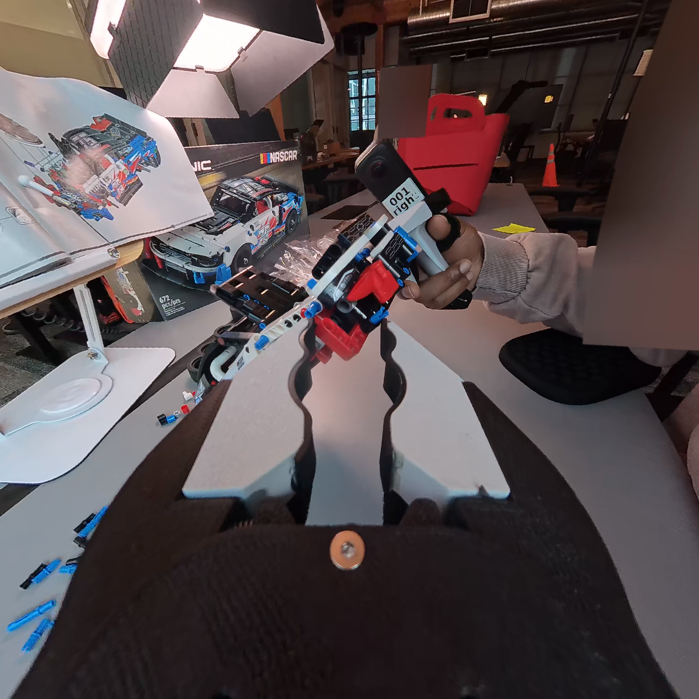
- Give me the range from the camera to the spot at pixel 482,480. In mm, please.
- 65 mm
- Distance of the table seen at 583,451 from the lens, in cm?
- 29.4 cm
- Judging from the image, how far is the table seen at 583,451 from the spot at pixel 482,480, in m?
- 0.316 m
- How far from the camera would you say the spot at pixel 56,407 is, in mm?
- 359 mm
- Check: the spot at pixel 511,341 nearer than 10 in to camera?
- no
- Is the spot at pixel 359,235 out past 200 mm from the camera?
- no
